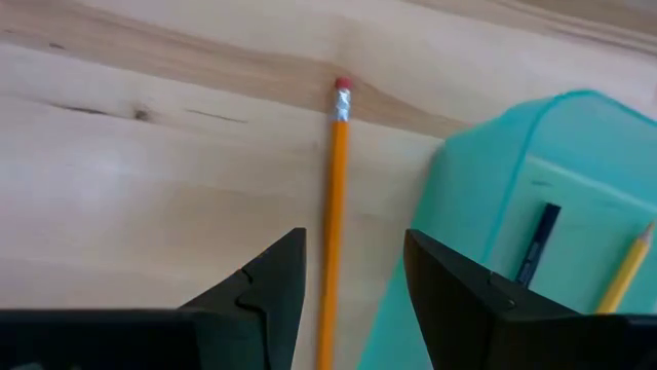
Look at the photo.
Q1. Is the fingertip distance to the red eraser near (343, 83) shorter than 0.06 metres? Write 1 for yes and 0 for no.
A1. 0

Q2. Is the fingertip distance to the green tray near (534, 195) shorter than 0.07 metres? Write 1 for yes and 0 for no.
A2. 0

